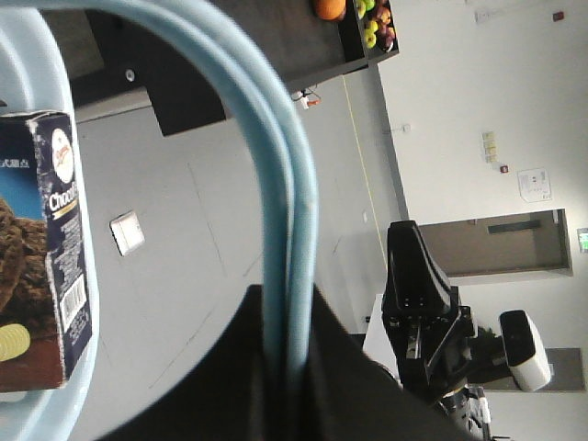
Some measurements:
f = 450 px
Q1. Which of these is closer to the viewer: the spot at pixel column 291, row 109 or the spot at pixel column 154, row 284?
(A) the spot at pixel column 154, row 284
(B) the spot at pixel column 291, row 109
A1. B

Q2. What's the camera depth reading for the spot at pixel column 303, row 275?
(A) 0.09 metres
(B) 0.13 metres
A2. A

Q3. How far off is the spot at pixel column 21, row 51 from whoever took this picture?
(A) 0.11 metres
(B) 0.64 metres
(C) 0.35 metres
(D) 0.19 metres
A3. D

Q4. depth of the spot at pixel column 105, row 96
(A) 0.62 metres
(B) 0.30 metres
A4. A

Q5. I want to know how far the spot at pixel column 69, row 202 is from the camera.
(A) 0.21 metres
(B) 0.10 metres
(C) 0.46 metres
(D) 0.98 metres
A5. A

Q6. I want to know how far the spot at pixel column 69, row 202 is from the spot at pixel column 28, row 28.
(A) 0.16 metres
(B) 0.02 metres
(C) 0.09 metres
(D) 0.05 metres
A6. C

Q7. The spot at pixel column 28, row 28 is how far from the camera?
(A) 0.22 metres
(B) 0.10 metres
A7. A

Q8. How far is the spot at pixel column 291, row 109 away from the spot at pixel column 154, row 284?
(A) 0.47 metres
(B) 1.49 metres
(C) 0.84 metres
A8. B

